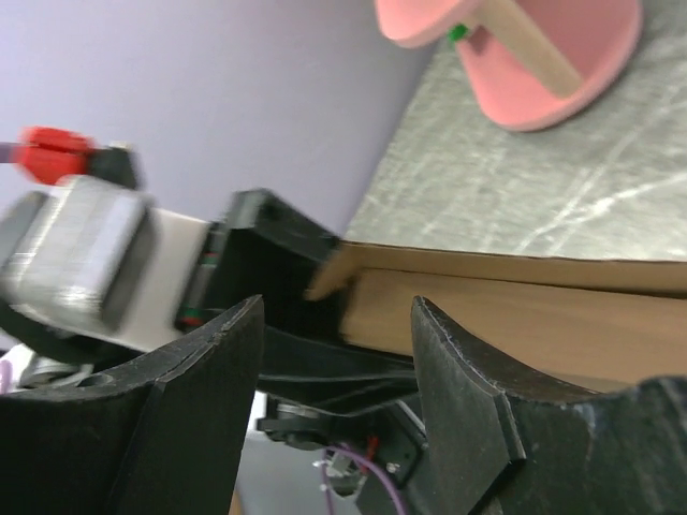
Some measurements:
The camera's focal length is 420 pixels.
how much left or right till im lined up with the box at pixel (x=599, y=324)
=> My estimate is 0.09 meters right.
